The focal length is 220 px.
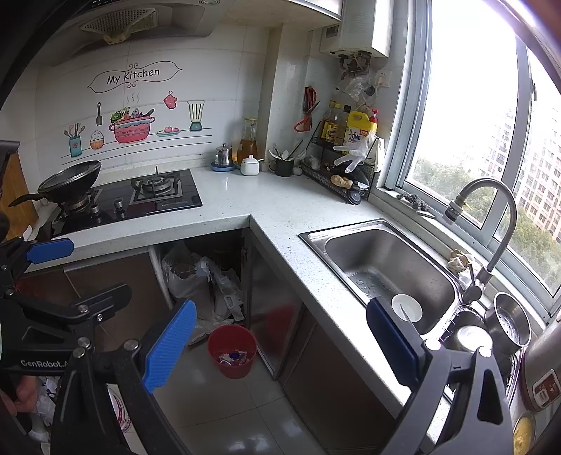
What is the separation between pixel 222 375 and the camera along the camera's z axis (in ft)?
2.85

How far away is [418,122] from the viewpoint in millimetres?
585

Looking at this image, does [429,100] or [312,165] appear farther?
[312,165]

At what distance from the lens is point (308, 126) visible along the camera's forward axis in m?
0.87

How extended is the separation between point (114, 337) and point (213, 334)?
0.58 metres

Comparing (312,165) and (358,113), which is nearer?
(358,113)

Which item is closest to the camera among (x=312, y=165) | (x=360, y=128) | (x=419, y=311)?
(x=419, y=311)

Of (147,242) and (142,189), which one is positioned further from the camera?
(142,189)

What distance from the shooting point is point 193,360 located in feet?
2.96

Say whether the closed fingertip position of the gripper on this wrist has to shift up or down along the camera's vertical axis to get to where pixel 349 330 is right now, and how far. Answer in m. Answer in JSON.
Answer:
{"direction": "down", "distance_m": 0.118}

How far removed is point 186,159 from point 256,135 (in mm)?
346

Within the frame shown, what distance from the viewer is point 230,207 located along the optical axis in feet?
2.05

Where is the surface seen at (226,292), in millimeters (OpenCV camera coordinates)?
(-219, 220, 847)

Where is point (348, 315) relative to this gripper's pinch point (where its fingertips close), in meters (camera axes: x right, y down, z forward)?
(0.120, 0.101, 0.222)

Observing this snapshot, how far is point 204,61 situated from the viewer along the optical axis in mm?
641

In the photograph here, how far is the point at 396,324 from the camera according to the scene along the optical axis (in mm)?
72

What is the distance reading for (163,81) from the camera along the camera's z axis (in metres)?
0.62

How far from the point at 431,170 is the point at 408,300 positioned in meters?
0.48

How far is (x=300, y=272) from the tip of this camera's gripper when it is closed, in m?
0.31

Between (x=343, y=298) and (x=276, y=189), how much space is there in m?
0.50

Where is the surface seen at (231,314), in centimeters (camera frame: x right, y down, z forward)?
(-21.6, 34.0, 91.0)

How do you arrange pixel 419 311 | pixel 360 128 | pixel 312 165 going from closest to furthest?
pixel 419 311
pixel 360 128
pixel 312 165

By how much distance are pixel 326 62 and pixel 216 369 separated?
1.55 m

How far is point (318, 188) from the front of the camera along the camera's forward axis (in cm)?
85.0

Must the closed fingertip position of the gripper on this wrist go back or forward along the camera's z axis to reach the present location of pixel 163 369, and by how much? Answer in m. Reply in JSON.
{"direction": "back", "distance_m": 0.069}

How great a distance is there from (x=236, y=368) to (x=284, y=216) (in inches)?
25.94

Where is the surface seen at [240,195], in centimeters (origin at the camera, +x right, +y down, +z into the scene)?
(-13.2, -14.2, 69.4)
